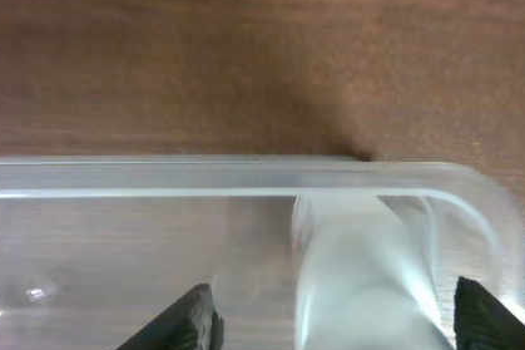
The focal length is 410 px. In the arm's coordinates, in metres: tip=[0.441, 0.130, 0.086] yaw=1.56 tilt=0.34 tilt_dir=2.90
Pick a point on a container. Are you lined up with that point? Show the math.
Container: at (69, 241)
Where the gripper would land: (304, 218)
Offset right in the picture ≈ -0.104 m
Offset up in the picture ≈ -0.011 m
Picture right, in the arm's axes = (cos(yaw), sin(yaw)) = (cos(1.56), sin(1.56)) = (0.011, 1.000)
Picture up, in the arm's axes = (-sin(yaw), cos(yaw)) = (-1.000, 0.011)
Move = offset right * picture right + offset up * picture up = -0.104 * (0.011, 1.000) + (-0.011) * (-1.000, 0.011) = (0.010, -0.104) m
New position = tip + move = (0.441, 0.130) + (0.010, -0.104) = (0.451, 0.026) m
Length of the move = sqrt(0.010^2 + (-0.104)^2) = 0.104 m
Lined up (within 0.02 m)? 0.104 >= 0.02, so no
